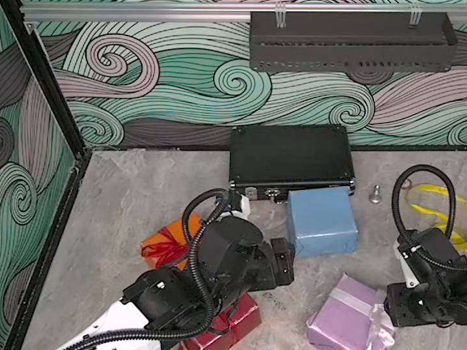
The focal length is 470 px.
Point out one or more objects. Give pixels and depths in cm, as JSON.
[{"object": "black hard case", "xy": [267, 161], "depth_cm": 116.2}]
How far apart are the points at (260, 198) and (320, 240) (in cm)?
19.3
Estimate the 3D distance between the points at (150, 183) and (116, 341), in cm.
73.2
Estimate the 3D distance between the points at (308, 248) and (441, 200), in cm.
37.4
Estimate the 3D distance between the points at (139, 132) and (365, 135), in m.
0.600
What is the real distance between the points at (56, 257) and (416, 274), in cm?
77.9
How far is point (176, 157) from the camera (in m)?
1.227
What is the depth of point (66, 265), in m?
1.009
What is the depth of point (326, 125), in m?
1.229
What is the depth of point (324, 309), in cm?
86.3
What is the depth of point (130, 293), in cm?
51.7
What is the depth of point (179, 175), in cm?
118.8
